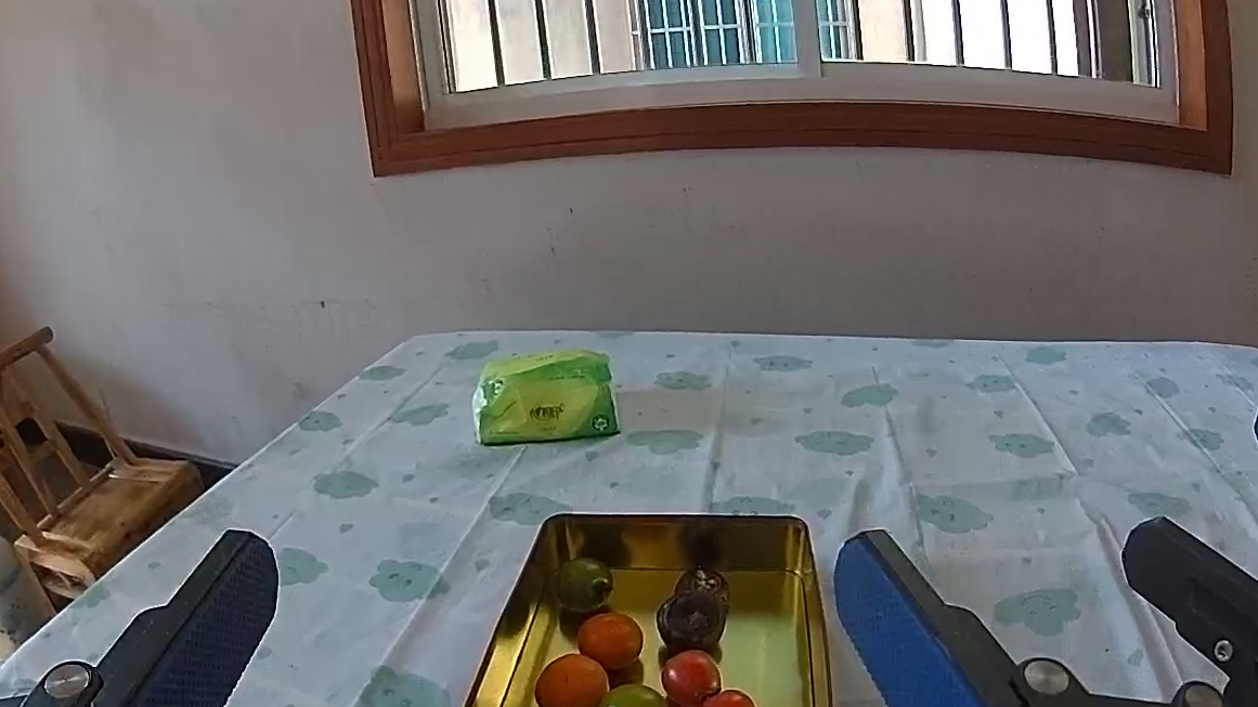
(1) How wide is the green tissue pack from the gripper's point of view in mm? Just the number.
Solution: 83
(2) Report the depth value at the white bear-shaped bottle. (Unit: mm) Just the number.
Solution: 999
(3) What is the distance between the green tissue pack at (557, 395) and the white bear-shaped bottle at (21, 606), measured point to point in mm? Just the number.
Solution: 1309
